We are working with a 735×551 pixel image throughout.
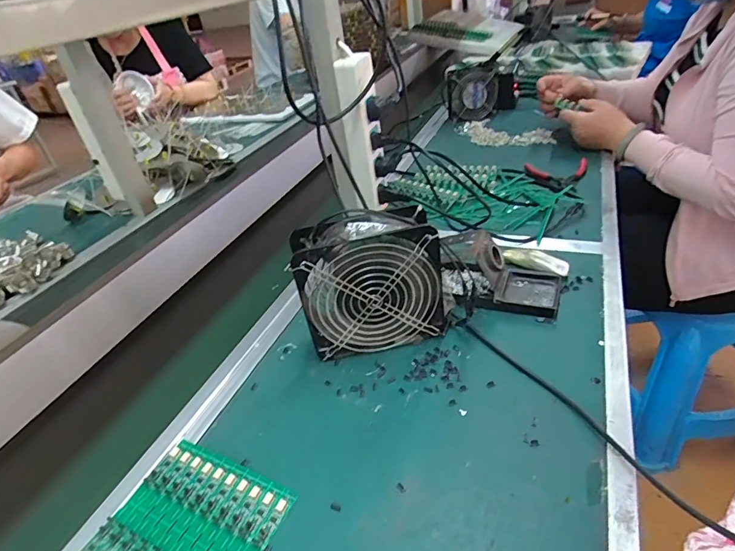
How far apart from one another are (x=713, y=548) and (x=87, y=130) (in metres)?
1.008

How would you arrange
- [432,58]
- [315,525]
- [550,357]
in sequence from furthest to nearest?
[432,58]
[550,357]
[315,525]

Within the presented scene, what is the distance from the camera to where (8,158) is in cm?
114.2

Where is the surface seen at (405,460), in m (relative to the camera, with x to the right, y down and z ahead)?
(0.035, 0.166, 0.401)

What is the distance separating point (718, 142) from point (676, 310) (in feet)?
1.171

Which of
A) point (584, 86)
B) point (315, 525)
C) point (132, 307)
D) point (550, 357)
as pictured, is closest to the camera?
point (315, 525)

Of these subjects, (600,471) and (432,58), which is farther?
(432,58)

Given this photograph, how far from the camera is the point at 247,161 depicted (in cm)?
106.0

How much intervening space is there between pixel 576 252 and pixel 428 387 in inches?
12.34

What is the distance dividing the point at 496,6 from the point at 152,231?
6.564ft

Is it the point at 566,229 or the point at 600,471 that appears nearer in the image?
the point at 600,471

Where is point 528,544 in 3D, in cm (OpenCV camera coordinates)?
(12.0, 20.0, 33.1)

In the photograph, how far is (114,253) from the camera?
84.5 centimetres

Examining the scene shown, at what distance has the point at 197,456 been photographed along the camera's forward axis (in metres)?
0.423

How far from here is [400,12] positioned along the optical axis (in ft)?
7.044

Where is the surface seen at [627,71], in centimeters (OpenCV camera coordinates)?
(71.2, -55.8, 123.1)

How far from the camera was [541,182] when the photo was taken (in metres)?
0.798

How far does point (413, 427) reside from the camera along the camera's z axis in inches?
16.86

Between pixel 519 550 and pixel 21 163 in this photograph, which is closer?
pixel 519 550

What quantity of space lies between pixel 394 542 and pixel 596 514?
0.516ft

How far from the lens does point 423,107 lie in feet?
3.893

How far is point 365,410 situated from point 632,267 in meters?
0.755

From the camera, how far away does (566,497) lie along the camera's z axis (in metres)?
0.356
